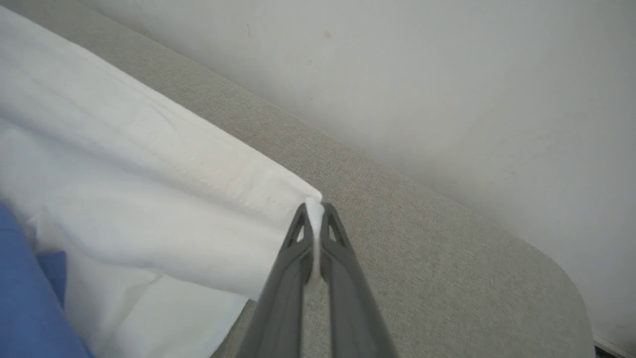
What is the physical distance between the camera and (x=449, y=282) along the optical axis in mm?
241

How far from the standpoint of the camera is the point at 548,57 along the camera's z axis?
8.97 inches

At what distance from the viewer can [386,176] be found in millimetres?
303

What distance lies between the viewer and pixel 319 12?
29.3cm

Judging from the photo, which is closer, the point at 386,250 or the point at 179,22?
the point at 386,250

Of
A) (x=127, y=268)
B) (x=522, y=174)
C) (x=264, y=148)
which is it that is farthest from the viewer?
(x=522, y=174)

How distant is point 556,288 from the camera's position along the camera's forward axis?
0.932 feet

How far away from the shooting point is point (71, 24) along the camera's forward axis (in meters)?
0.323

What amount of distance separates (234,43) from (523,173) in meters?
0.473

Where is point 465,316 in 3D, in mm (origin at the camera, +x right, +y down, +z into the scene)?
(141, 131, 227)

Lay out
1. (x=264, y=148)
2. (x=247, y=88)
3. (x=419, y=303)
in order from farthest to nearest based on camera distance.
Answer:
(x=247, y=88) → (x=264, y=148) → (x=419, y=303)

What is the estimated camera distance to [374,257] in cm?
23.3

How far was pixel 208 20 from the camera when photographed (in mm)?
368

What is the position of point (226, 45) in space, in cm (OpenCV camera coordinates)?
(-14.5, -21.4, 39.2)

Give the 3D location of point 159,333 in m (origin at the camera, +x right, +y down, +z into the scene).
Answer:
(-0.109, 0.107, 0.166)

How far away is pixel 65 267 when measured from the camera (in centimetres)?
17.2

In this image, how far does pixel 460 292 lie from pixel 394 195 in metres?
0.117

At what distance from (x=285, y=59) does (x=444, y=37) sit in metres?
0.215

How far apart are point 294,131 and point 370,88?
128 millimetres

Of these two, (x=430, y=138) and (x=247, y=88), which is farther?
(x=247, y=88)

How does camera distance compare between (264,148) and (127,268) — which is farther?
(264,148)

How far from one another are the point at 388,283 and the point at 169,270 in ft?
0.601

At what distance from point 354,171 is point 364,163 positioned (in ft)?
0.074
